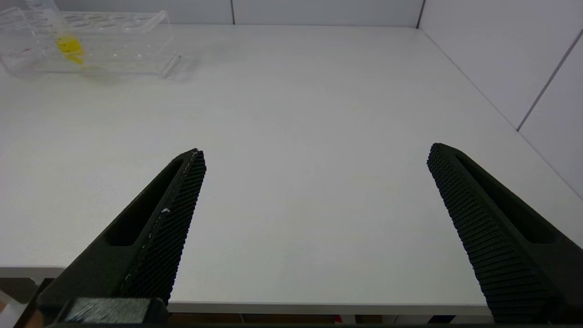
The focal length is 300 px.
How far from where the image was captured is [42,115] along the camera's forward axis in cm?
40.8

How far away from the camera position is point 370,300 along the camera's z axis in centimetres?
23.1

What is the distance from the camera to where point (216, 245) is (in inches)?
10.37

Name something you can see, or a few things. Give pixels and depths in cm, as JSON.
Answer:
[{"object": "worktop", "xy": [291, 137], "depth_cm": 37.8}]

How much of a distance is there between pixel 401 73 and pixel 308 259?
403mm

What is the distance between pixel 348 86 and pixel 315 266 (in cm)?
32.4

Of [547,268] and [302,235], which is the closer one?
[547,268]

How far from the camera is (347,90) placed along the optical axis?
1.537 feet

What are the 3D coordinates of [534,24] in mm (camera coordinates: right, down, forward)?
(295, -176, 361)

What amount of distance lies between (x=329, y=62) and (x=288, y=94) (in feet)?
0.466

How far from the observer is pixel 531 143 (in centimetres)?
36.7

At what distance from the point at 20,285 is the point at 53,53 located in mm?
399

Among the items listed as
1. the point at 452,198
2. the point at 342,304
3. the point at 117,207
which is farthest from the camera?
the point at 117,207

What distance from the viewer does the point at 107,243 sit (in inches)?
3.01

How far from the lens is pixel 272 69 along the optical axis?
0.521 metres

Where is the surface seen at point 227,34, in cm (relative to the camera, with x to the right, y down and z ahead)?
(-14.4, -29.0, 64.4)

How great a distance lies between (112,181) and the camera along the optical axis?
12.54 inches
